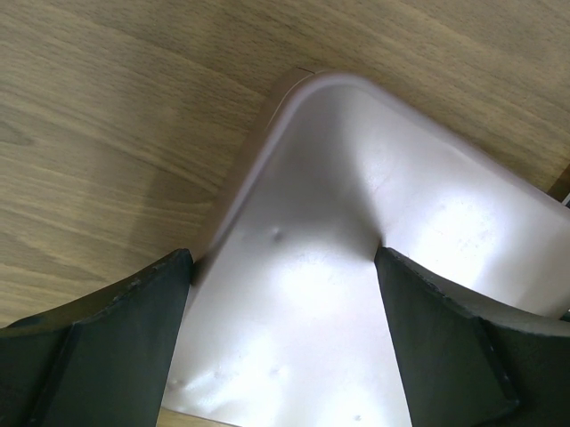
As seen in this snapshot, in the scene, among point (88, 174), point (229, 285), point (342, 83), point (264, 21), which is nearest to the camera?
point (342, 83)

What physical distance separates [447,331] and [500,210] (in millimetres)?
84

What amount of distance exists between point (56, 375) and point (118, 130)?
0.14m

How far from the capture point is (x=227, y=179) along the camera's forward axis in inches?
7.60

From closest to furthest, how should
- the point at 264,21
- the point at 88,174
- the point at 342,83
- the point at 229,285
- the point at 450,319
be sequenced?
the point at 450,319 → the point at 342,83 → the point at 229,285 → the point at 264,21 → the point at 88,174

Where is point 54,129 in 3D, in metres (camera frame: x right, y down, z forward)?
(-0.118, -0.044, 0.174)

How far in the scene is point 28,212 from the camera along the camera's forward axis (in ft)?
0.63

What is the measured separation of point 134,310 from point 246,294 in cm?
5.6

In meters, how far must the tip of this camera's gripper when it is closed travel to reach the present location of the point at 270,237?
0.02

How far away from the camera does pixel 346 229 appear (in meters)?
0.14

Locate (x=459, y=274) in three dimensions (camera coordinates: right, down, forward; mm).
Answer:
(78, 27, 159)

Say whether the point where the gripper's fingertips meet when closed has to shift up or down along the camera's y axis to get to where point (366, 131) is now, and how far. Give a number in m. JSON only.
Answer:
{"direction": "up", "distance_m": 0.047}

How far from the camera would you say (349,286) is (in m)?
0.15

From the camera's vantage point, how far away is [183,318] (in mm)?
148

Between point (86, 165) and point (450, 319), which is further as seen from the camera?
point (86, 165)

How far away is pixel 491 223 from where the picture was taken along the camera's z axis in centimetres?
14.9

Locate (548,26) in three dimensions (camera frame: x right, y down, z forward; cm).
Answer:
(13.7, -10.0, 18.2)

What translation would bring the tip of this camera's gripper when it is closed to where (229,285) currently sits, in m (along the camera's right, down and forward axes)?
(-0.022, 0.011, -0.006)

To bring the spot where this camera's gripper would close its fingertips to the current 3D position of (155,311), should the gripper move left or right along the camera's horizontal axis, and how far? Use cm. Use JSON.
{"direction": "left", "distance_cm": 4.1}

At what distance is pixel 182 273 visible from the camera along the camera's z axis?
0.14 meters

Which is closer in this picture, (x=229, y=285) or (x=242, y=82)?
(x=229, y=285)

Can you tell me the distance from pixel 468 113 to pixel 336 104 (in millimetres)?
123

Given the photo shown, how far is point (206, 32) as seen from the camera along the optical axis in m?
0.16

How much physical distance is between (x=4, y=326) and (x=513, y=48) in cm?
34.4

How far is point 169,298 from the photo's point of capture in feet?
0.41

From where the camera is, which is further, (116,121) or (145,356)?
(116,121)

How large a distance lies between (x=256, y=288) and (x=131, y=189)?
0.322 feet
